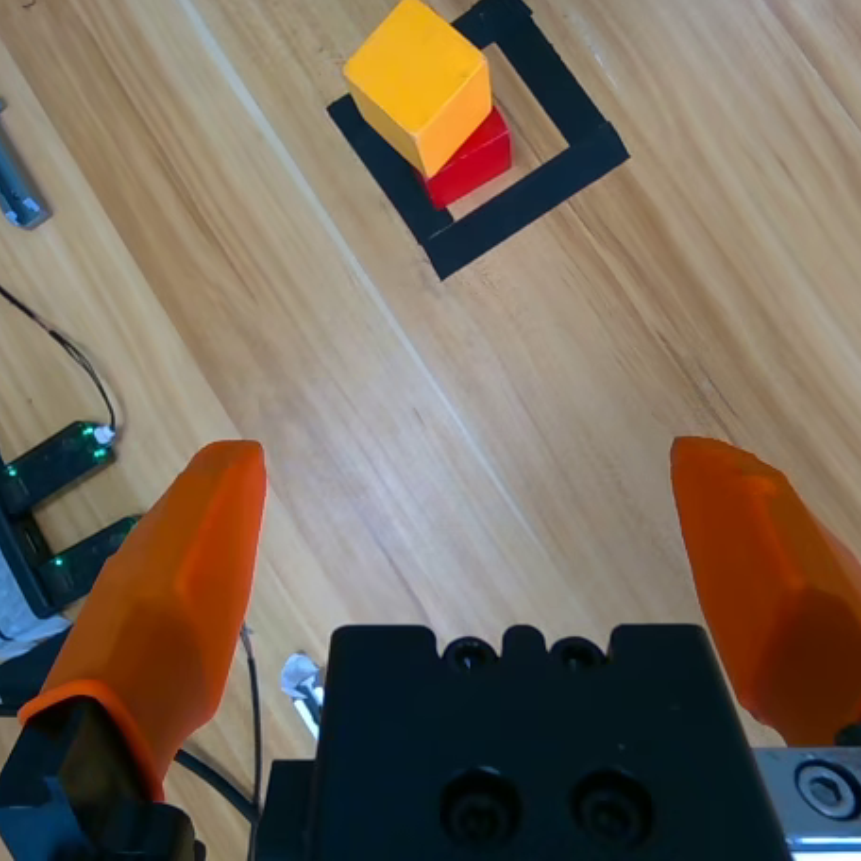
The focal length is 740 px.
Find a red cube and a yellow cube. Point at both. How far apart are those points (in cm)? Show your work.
Red cube: pixel (484, 157), depth ≈ 31.3 cm
Yellow cube: pixel (416, 76), depth ≈ 26.5 cm
Offset in the image plane ≈ 3.0 cm
Depth offset = 31.3 - 26.5 = 4.8 cm
Total distance = √(offset in the image plane² + depth offset²) = √(3.0² + 4.8²) = 5.7 cm
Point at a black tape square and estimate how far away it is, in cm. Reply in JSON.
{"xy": [501, 19], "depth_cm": 34.4}
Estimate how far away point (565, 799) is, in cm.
6.4
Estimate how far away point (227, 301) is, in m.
0.355
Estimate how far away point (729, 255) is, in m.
0.328
